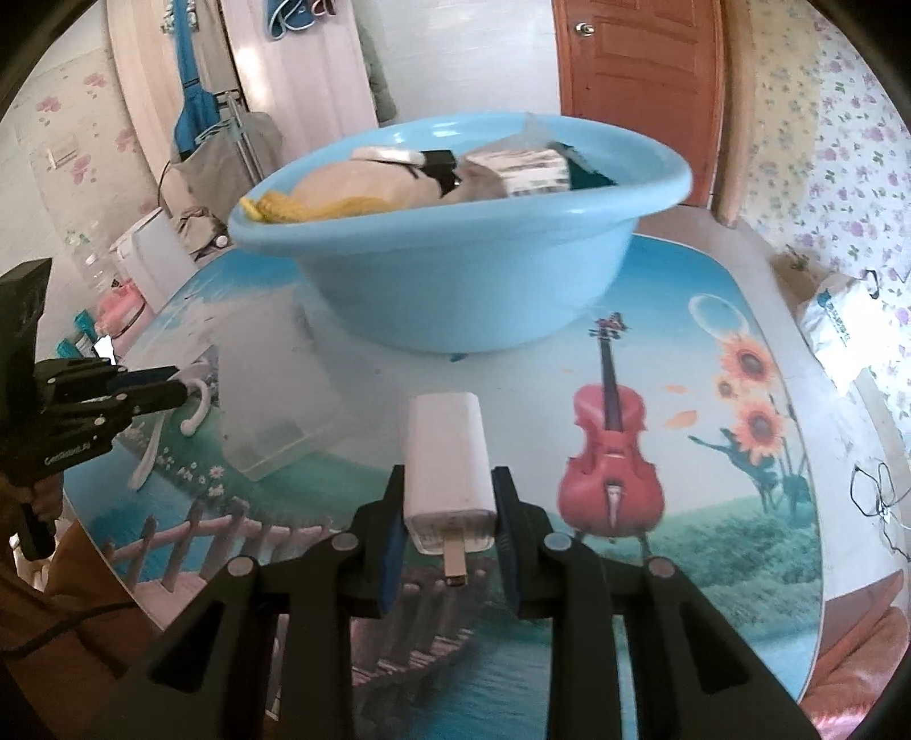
The real-world width of the white charger @ x=450, y=507 is close to 2.4 centimeters.
The distance between the lens and the blue basin is 11.8 centimeters.
The camera is separated from the white charger @ x=450, y=507 by 8.5 centimeters.
